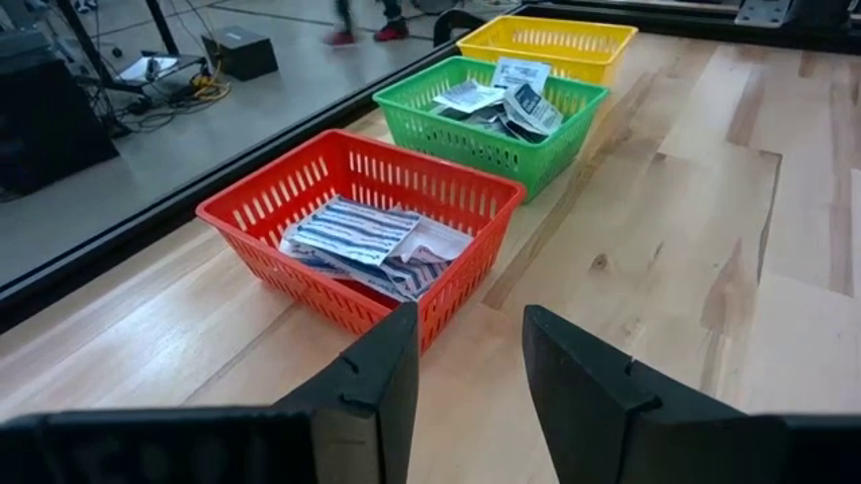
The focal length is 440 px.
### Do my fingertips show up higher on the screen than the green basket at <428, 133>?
No

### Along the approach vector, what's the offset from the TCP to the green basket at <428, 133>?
244 mm

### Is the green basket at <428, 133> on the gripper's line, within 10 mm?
No

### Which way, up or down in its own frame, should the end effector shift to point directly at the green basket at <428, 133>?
Up

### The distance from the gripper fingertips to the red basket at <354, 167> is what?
221 mm

